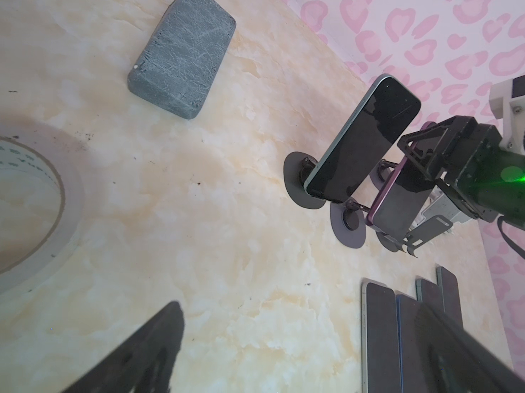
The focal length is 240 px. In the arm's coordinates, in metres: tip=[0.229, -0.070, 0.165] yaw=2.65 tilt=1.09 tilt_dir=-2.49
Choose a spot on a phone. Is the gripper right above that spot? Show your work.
Phone: at (389, 107)
Going straight down, the gripper lands at: (179, 315)
Gap right in the picture ≈ 0.124 m
Gap up in the picture ≈ 0.175 m
Picture right, in the arm's axes = (cos(yaw), sin(yaw)) = (cos(2.65), sin(2.65)) = (-0.882, 0.472)
Picture up, in the arm's axes = (-sin(yaw), cos(yaw)) = (-0.472, -0.882)
Move = gap right * picture right + gap up * picture up = 0.124 * (-0.882, 0.472) + 0.175 * (-0.472, -0.882) = (-0.192, -0.096) m
New position = tip + move = (0.229, -0.070) + (-0.192, -0.096) = (0.037, -0.166) m
Length of the move = sqrt((-0.192)^2 + (-0.096)^2) = 0.215 m
Lined up (within 0.02 m)? 0.215 >= 0.02, so no
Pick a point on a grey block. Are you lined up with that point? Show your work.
Grey block: at (170, 77)
Going straight down, the gripper lands at: (179, 315)
Gap right in the picture ≈ -0.058 m
Gap up in the picture ≈ 0.195 m
Picture right, in the arm's axes = (cos(yaw), sin(yaw)) = (cos(2.65), sin(2.65)) = (-0.882, 0.472)
Picture up, in the arm's axes = (-sin(yaw), cos(yaw)) = (-0.472, -0.882)
Move = gap right * picture right + gap up * picture up = -0.058 * (-0.882, 0.472) + 0.195 * (-0.472, -0.882) = (-0.041, -0.199) m
New position = tip + move = (0.229, -0.070) + (-0.041, -0.199) = (0.188, -0.269) m
Length of the move = sqrt((-0.041)^2 + (-0.199)^2) = 0.203 m
Lined up (within 0.02 m)? 0.203 >= 0.02, so no
